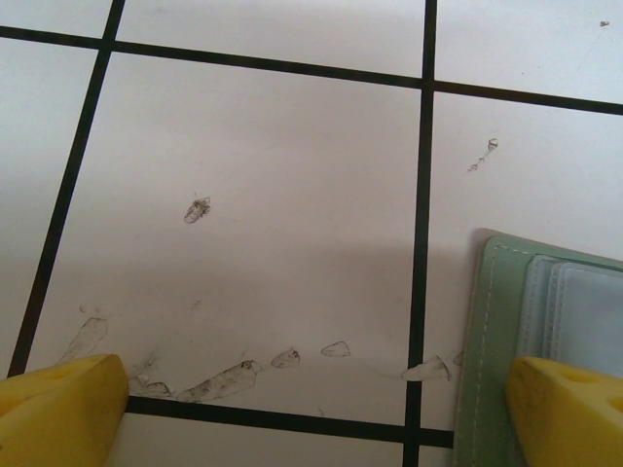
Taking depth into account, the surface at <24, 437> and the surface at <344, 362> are 2.6 inches apart.
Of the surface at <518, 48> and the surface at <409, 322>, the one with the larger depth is the surface at <518, 48>.
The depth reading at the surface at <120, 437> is 3.6 inches.
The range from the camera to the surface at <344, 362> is 3.9 inches.
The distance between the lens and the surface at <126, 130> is 4.4 inches.
